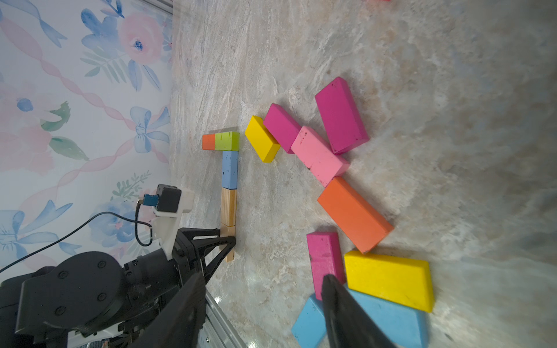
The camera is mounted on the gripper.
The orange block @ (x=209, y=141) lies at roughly 39.0 cm from the camera.
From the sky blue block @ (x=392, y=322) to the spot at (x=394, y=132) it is 13.7 cm.
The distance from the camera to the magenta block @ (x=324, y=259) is 19.0 cm.
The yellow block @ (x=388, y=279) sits 14.8 cm from the camera.
